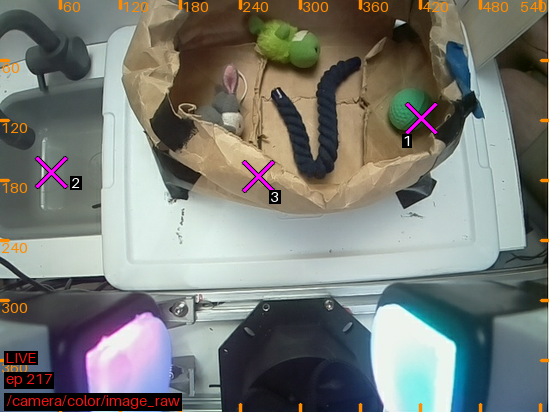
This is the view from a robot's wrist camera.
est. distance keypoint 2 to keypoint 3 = 29.4 cm
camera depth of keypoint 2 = 32.3 cm
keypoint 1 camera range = 25.5 cm
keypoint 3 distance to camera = 16.8 cm
